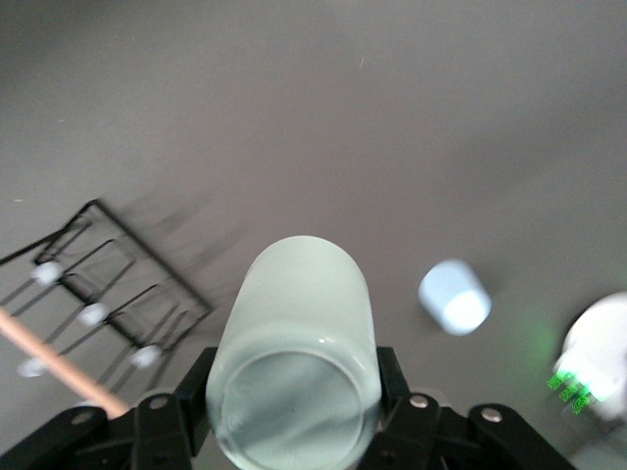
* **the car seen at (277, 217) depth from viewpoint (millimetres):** no car in this image
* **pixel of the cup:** (294, 352)
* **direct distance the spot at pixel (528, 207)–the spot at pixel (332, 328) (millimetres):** 518
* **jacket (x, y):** no jacket in this image
